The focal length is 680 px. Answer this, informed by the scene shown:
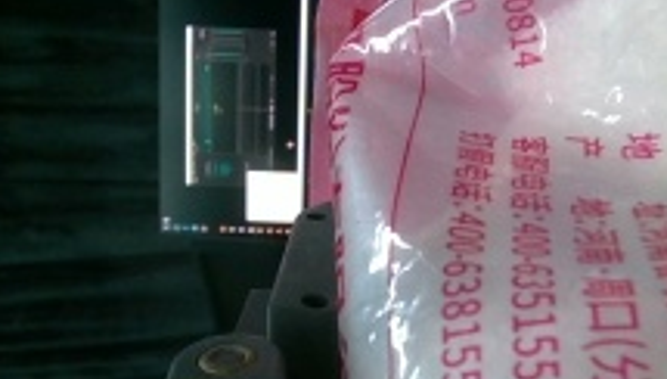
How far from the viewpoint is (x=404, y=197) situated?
9.1 centimetres

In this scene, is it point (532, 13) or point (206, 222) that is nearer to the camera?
point (532, 13)

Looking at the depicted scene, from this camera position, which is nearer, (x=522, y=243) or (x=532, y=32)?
(x=522, y=243)

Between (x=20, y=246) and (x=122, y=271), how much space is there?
314mm

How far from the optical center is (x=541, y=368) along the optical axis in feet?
0.22

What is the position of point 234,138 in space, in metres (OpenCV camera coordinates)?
(-0.254, -0.129, 1.810)

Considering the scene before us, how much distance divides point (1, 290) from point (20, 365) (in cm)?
24.5

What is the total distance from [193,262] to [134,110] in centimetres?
49.0

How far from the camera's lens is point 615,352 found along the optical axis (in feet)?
0.22

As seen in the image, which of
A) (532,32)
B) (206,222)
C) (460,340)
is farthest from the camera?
(206,222)

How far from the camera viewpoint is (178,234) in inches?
72.57

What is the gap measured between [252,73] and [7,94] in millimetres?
816

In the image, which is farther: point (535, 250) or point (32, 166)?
point (32, 166)

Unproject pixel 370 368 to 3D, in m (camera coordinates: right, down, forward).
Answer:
(0.004, 0.021, 0.077)

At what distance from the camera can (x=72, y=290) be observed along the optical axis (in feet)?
7.08

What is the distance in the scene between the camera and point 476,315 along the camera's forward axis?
75mm

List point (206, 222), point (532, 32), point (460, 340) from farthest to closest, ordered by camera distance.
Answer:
point (206, 222) > point (532, 32) > point (460, 340)

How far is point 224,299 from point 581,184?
6.624 feet

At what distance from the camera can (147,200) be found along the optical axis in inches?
84.04

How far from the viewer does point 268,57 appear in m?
1.80

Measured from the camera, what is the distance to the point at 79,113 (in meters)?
2.12

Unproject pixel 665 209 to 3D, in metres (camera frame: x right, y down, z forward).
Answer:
(0.045, 0.003, 0.088)
